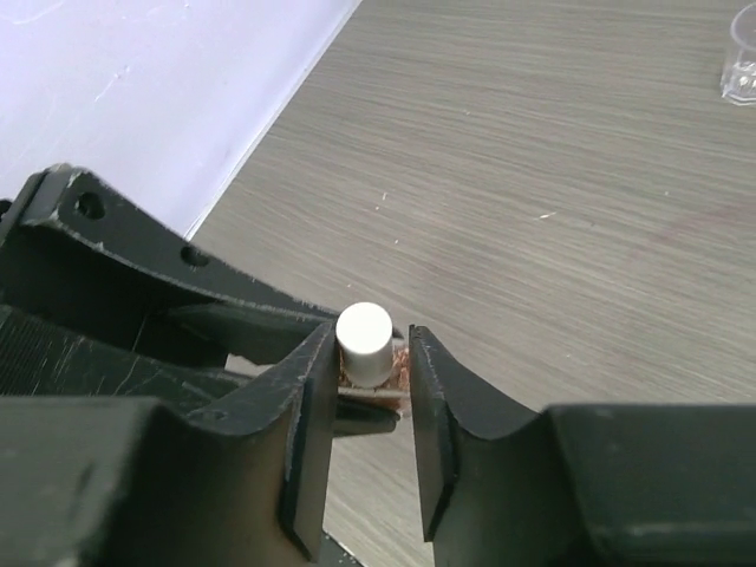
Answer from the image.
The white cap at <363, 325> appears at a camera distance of 13 cm.
